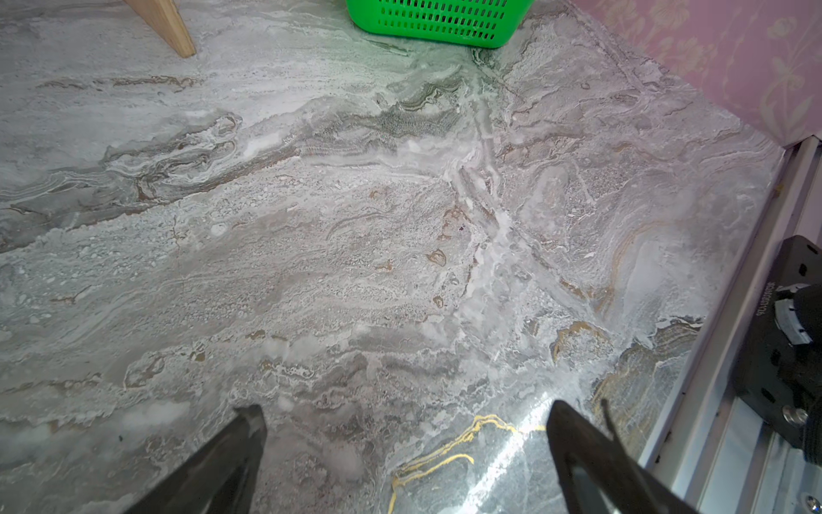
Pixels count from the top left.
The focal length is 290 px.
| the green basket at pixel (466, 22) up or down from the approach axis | Up. |
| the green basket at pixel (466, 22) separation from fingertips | 37.9 centimetres. |
